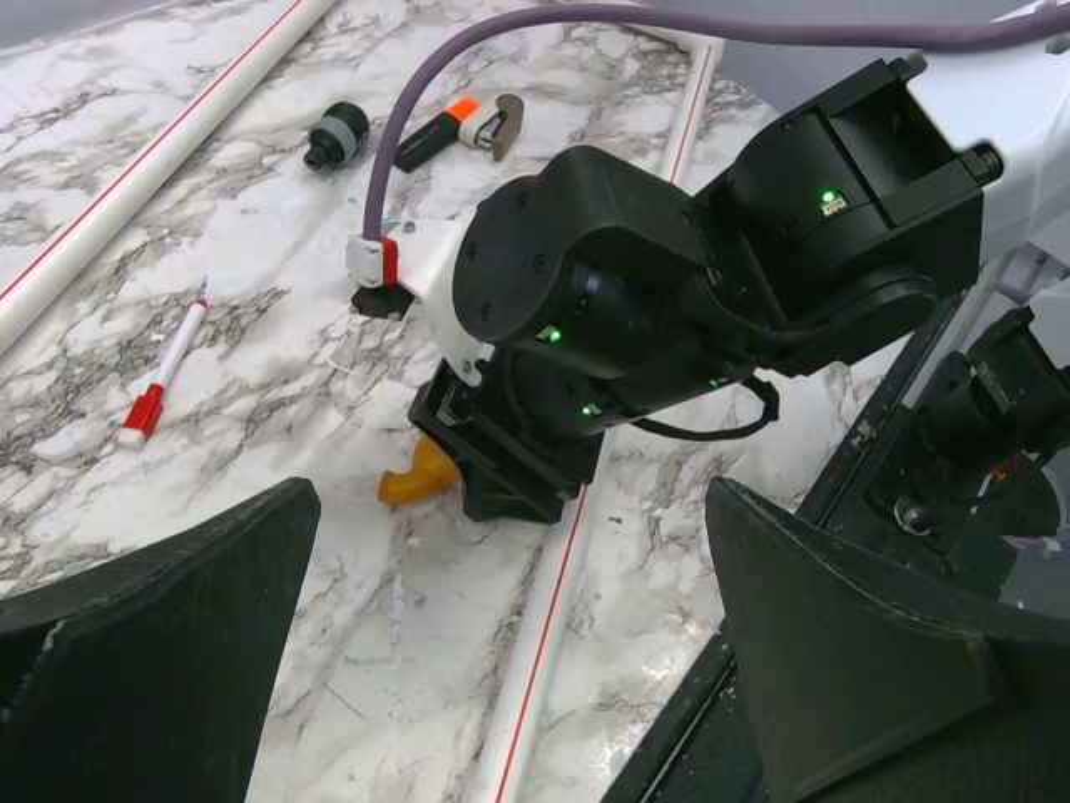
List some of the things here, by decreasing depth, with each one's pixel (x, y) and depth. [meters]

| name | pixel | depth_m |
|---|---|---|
| gray and brown clamp | [495, 126] | 0.578 |
| black and orange tool | [440, 132] | 0.567 |
| black and gray bottle | [341, 132] | 0.517 |
| red and white marker | [142, 419] | 0.393 |

